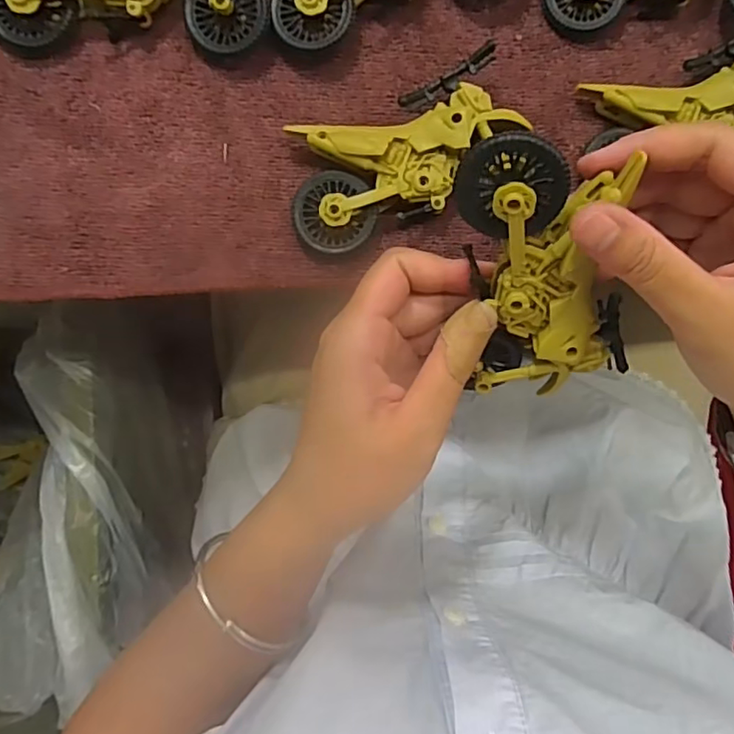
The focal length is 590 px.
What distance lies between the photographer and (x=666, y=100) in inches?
9.66

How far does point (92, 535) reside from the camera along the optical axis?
39.5 cm

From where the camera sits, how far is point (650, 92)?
247 millimetres

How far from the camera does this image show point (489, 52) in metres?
0.250

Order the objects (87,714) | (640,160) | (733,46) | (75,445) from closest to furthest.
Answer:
(640,160) → (733,46) → (87,714) → (75,445)

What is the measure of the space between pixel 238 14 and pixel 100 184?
0.097 meters

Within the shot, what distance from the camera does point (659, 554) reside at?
0.380m

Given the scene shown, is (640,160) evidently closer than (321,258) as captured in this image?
Yes

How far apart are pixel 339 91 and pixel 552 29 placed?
105 mm

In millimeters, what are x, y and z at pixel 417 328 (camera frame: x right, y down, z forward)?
(23, -17, 239)

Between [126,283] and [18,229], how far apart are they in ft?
0.166

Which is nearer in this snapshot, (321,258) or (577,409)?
(321,258)

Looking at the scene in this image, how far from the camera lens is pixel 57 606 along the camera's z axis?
383mm

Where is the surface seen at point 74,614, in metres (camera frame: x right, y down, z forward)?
(-0.172, 0.148, 0.385)

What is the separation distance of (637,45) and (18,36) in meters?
0.277

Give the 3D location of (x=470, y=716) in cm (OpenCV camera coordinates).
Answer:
(3.8, 12.1, 20.7)

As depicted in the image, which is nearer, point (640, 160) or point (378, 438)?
point (640, 160)

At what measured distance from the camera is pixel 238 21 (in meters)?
0.262

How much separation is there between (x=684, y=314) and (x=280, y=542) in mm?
170

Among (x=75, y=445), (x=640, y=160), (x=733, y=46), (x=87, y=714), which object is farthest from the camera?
(x=75, y=445)

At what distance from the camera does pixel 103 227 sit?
0.277 metres

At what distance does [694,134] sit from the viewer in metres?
0.174

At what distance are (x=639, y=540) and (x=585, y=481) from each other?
2.44 inches
